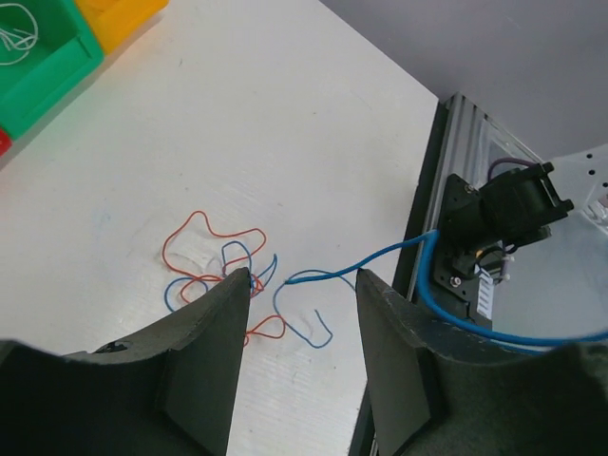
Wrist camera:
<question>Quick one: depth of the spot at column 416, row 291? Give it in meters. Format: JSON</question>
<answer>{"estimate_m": 0.472}</answer>
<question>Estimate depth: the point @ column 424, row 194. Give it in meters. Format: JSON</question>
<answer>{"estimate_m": 0.547}</answer>
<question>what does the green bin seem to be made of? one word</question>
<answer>plastic</answer>
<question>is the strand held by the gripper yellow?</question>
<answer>no, it's blue</answer>
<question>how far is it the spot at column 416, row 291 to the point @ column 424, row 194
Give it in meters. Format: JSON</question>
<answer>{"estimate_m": 0.155}</answer>
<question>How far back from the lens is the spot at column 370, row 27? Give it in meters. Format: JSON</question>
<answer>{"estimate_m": 0.646}</answer>
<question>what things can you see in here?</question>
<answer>colored bins, red and blue strands, a white table, black gripper fingers, robot hardware</answer>
